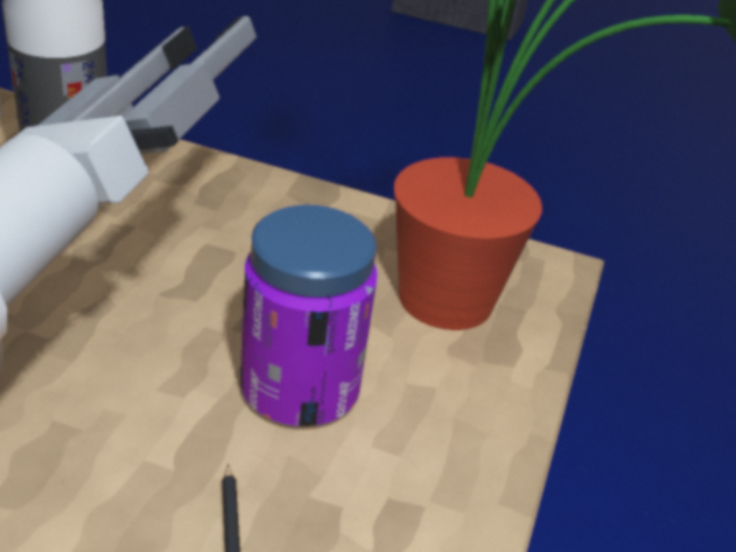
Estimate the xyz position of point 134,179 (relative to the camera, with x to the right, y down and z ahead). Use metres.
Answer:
(-0.105, -0.043, 0.415)

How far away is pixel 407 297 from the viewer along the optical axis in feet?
1.921

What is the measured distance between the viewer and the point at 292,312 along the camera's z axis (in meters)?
0.450

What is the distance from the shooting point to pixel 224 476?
463 mm

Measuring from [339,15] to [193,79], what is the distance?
2.229 meters

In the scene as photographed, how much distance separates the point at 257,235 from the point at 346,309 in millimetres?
57

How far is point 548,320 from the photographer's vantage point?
23.82 inches

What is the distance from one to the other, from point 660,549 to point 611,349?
15.97 inches

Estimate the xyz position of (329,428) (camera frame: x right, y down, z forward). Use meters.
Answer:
(-0.021, 0.084, 0.506)

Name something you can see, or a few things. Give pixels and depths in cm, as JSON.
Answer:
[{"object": "jar", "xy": [306, 313], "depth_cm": 45.0}]

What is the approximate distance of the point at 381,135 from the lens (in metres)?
2.061

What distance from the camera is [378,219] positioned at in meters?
0.677

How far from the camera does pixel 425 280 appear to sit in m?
0.562

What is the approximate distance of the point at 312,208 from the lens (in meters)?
0.484

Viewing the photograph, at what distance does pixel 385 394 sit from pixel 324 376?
0.066 meters
